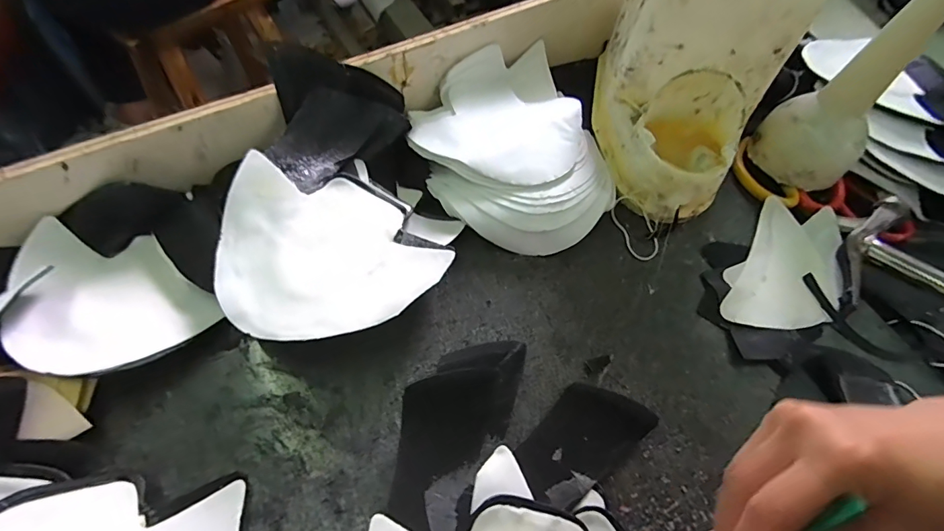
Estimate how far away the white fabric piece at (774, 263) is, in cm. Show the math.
Edges: (776, 195), (776, 329)
Physical size ≈ 12.1 cm
Apparent size = 329 - 195 = 134 px
Focal length ≈ 450 px
Distance from the camera = focal length * physical size / apparent size = 450 * 12.1 / 134 = 40.6 cm
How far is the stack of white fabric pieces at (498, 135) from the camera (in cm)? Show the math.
Edges: (469, 55), (552, 255)
Physical size ≈ 21.0 cm
Apparent size = sqrt((552 - 469)^2 + (255 - 55)^2) = 217 px
Distance from the camera = focal length * physical size / apparent size = 450 * 21.0 / 217 = 43.5 cm
